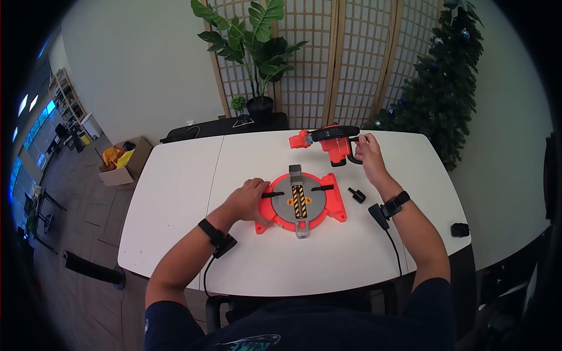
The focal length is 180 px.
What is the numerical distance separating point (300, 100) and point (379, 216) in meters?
1.088

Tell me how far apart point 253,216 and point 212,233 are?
119 mm

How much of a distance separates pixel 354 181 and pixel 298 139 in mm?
226

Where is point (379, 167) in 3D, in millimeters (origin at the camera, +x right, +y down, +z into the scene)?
(216, -24, 373)

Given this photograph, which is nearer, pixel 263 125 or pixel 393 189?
pixel 393 189

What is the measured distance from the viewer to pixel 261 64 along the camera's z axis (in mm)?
856

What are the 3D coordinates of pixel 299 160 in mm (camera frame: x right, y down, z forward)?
(48, -61, 609)

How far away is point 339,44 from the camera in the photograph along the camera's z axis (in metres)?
0.873

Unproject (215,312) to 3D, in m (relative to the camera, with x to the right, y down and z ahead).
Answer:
(-0.203, 0.391, 0.387)

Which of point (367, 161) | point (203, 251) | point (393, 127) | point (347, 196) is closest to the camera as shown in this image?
point (203, 251)

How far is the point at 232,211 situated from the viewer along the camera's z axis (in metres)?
0.390

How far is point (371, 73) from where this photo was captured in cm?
103.2

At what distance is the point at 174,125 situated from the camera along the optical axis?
1.305 metres

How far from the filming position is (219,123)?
133.1 cm

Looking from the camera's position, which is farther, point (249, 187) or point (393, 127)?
point (393, 127)

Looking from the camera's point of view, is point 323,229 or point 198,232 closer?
point 198,232

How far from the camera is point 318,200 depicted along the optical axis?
1.611 feet

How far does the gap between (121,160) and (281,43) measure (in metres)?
1.687

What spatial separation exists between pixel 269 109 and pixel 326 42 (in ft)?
2.003

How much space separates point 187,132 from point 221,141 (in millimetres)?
766

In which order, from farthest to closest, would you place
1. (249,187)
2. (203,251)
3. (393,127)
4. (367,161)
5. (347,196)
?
(393,127), (347,196), (249,187), (367,161), (203,251)

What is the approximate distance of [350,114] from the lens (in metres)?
1.331

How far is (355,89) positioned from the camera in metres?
1.139
